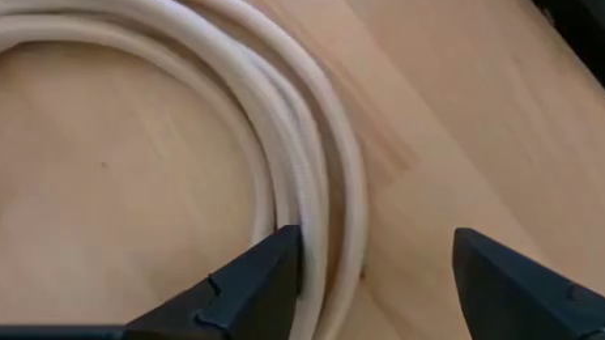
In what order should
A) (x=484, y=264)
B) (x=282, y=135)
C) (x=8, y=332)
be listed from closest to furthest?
(x=8, y=332) → (x=484, y=264) → (x=282, y=135)

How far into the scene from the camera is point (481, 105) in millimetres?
122

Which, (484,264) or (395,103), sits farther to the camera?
(395,103)

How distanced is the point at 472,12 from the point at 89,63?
11.6 cm

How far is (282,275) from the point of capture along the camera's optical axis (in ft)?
0.28

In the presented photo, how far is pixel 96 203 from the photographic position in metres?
0.12

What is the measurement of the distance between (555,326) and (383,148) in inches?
2.77

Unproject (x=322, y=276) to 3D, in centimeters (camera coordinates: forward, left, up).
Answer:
(11.3, -0.5, -2.9)

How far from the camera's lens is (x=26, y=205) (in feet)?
0.41

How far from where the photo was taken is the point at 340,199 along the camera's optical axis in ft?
0.40

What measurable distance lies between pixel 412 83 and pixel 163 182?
0.254 feet

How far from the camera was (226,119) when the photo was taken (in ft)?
0.39

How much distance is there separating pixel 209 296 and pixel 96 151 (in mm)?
75

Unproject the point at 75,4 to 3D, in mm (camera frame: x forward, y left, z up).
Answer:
(118, 61, 44)

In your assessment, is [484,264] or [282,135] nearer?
[484,264]

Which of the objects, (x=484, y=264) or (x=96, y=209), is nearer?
(x=484, y=264)

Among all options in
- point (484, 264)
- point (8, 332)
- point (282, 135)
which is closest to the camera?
point (8, 332)

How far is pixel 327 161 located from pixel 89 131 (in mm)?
68

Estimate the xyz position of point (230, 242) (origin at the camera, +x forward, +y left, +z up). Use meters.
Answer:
(0.121, 0.020, -0.020)

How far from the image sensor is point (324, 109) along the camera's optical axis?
0.389 ft

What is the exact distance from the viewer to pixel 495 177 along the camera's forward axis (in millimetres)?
119

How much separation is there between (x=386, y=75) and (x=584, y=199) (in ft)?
0.23

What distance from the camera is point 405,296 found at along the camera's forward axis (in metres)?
0.12
